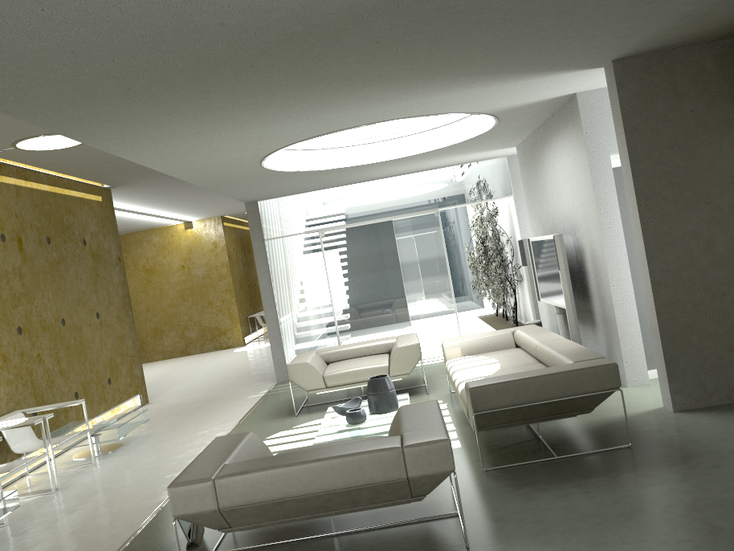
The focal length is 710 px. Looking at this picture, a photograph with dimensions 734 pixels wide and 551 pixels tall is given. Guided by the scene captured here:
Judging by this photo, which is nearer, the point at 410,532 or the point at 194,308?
the point at 410,532

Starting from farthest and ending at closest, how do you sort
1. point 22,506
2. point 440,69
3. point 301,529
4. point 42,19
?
1. point 22,506
2. point 440,69
3. point 301,529
4. point 42,19

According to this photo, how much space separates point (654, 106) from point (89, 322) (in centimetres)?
727

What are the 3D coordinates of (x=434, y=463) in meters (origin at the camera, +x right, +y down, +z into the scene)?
(0.34, 0.95, 3.61)

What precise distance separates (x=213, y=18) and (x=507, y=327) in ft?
29.3

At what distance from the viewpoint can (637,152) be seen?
535 centimetres

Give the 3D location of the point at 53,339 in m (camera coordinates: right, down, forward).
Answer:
(-3.64, 0.74, 8.29)

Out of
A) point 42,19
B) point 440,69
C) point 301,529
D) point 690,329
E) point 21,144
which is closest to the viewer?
point 42,19

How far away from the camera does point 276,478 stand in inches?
143

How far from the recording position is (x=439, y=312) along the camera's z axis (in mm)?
10409

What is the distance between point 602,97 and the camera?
20.9 feet

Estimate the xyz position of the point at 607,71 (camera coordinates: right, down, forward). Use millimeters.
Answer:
(1861, -1575, 5478)

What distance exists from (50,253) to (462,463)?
591 cm

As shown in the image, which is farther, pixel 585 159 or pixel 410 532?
pixel 585 159

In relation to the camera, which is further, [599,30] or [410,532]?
[599,30]

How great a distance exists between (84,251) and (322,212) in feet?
10.9

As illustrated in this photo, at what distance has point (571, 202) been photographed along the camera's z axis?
722 centimetres

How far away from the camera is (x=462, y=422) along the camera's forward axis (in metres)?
6.24

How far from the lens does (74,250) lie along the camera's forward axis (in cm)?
923

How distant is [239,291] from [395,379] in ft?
37.0

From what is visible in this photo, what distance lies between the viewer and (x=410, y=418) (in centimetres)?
419

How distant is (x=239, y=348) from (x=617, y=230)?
1251 cm

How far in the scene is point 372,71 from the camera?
4479 millimetres
